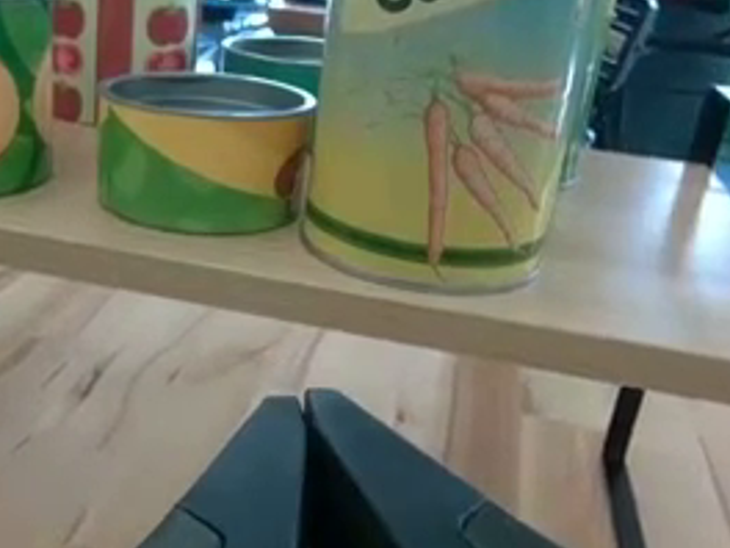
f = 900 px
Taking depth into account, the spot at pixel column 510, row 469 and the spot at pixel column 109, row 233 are 24.8 centimeters apart.
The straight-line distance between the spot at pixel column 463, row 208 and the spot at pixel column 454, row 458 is 22.5 centimeters.
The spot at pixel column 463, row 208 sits 21.7 centimeters from the camera.
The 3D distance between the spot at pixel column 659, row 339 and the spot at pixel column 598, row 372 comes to 1.5 centimeters.
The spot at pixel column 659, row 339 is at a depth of 21.4 centimeters.
